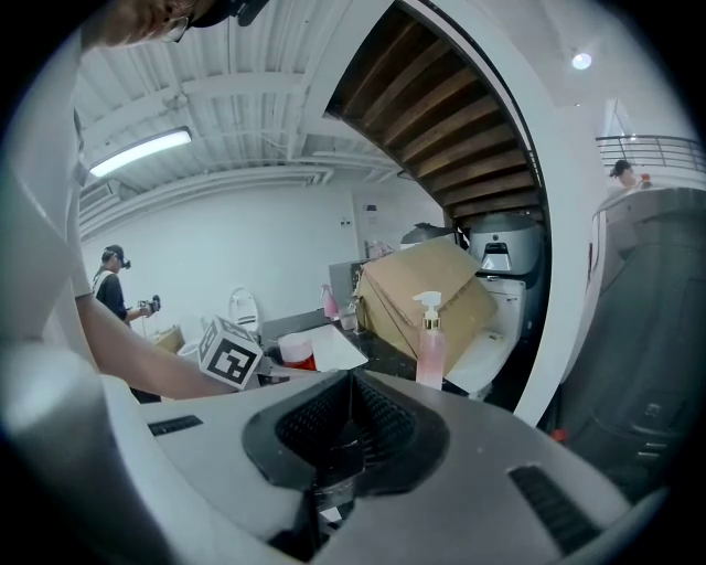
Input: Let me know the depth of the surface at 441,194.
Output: It's roughly 201 centimeters from the lens.
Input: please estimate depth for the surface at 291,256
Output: About 253 centimeters.
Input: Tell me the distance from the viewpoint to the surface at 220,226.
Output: Somewhere near 199 centimeters.
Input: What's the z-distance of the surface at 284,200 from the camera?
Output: It's about 237 centimeters away.
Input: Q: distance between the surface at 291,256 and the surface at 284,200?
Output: approx 93 centimeters
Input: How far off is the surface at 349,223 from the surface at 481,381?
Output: ~293 centimeters
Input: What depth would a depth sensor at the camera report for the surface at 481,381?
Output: The surface at 481,381 sits about 50 centimeters away.
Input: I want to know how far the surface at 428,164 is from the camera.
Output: Its depth is about 159 centimeters.
